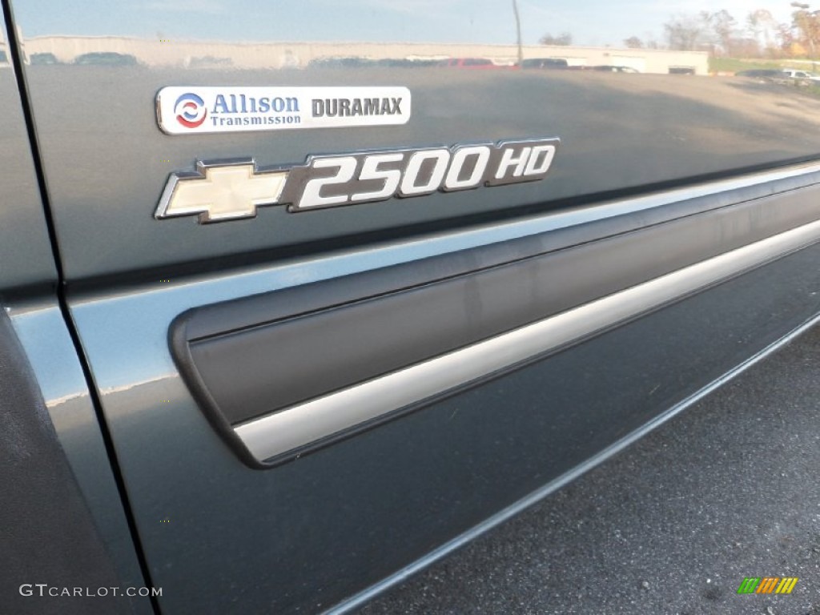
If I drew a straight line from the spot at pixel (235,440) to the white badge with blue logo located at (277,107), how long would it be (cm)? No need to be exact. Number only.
27
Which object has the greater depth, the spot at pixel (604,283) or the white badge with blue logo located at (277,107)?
spot at pixel (604,283)
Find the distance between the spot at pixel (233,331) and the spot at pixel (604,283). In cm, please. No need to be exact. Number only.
47
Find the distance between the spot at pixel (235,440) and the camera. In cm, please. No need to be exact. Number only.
90
